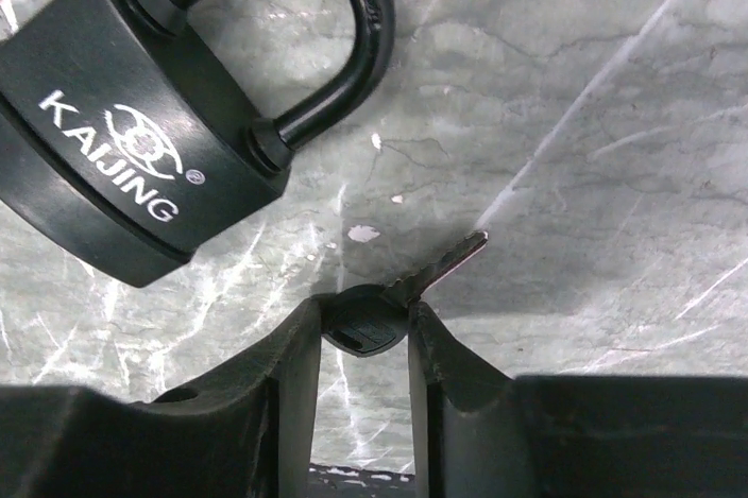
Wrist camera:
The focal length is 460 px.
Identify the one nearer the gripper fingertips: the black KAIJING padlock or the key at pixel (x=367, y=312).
key
